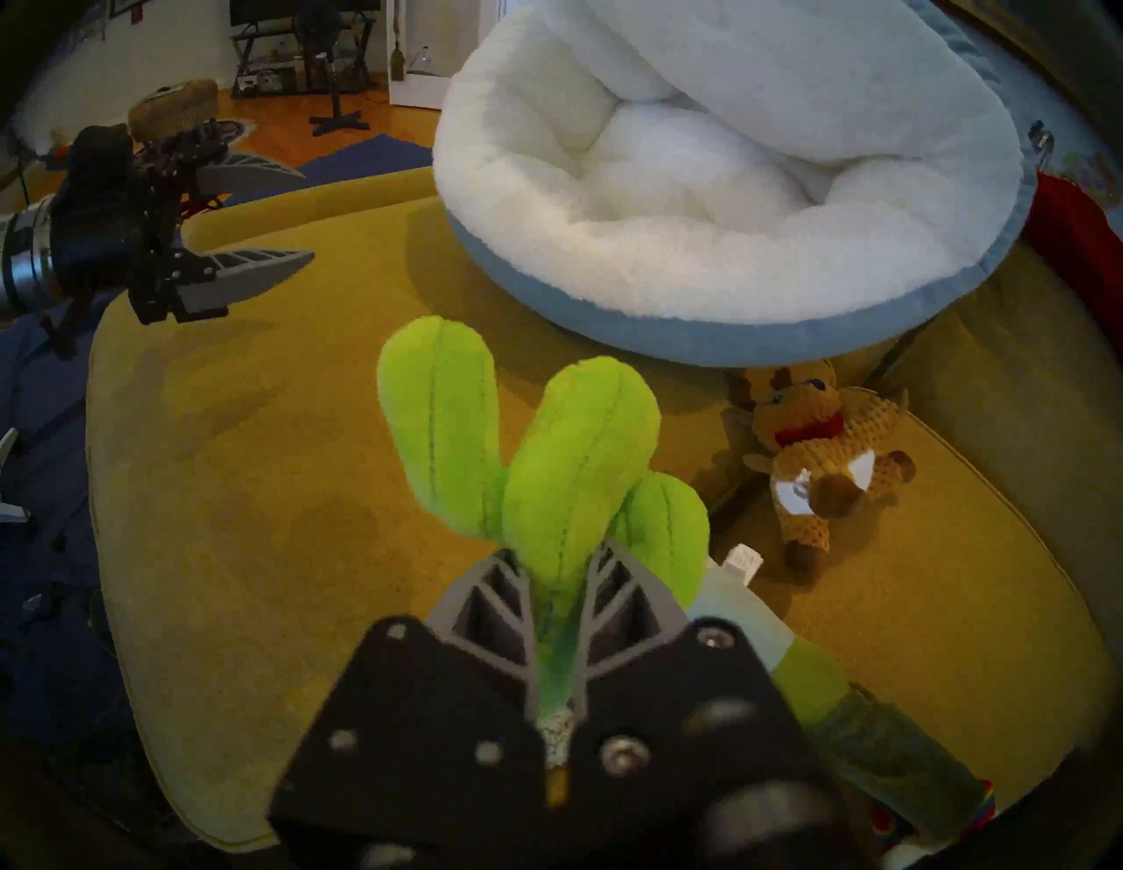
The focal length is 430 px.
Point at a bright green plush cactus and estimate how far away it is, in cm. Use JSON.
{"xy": [534, 463], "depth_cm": 10.3}
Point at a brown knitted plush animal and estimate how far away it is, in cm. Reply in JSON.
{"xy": [820, 463], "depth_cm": 25.6}
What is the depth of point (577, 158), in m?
0.49
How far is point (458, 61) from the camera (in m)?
2.65
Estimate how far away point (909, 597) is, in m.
0.27
